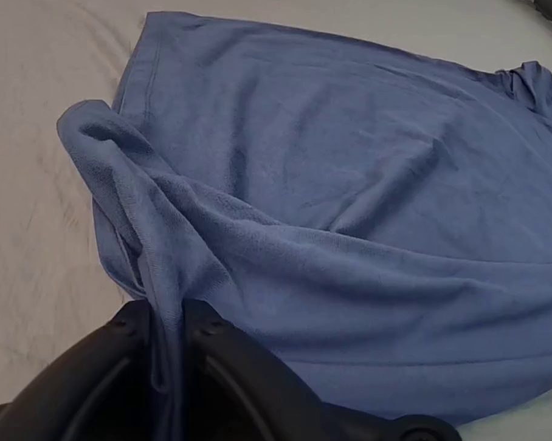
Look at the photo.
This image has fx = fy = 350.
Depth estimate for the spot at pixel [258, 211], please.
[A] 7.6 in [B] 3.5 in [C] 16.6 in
A
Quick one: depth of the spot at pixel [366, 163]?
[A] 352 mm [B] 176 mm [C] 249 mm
C
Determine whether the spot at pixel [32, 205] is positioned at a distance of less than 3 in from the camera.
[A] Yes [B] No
B
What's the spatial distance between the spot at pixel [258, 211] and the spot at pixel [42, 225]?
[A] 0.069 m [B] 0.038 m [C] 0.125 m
C
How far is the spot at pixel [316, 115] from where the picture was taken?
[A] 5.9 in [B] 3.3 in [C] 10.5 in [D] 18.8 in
C
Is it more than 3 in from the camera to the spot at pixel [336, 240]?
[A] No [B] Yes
B
